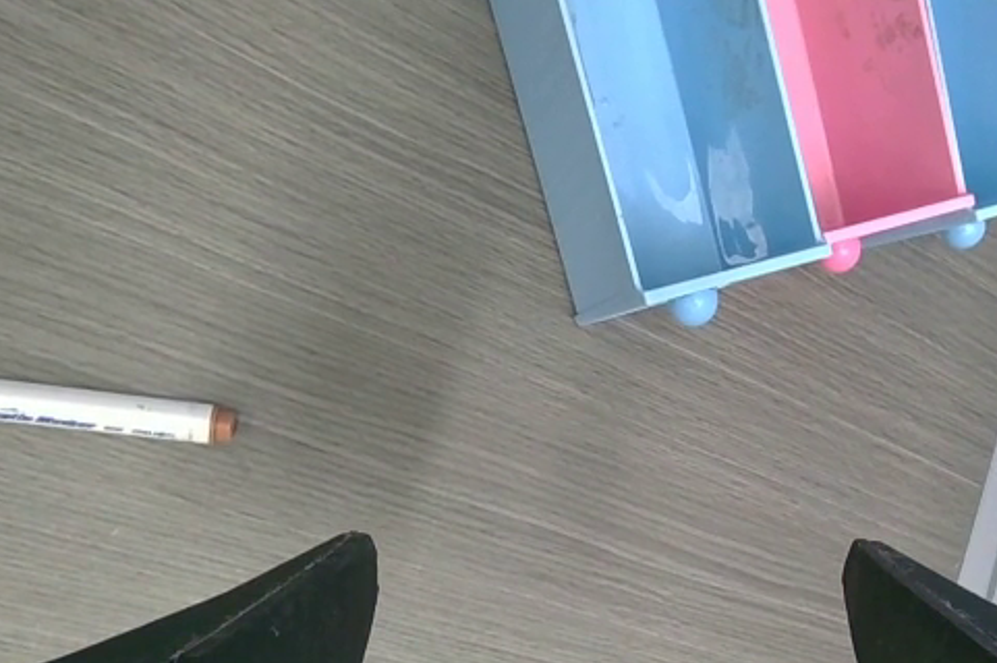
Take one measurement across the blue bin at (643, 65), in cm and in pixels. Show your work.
Physical size ≈ 9.4 cm
Edge pixels: (531, 142), (779, 73)
Size in the image = √((779 − 531)² + (142 − 73)²) = 257 px
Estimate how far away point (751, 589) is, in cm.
37.0
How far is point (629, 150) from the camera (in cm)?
33.4
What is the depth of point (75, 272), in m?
0.260
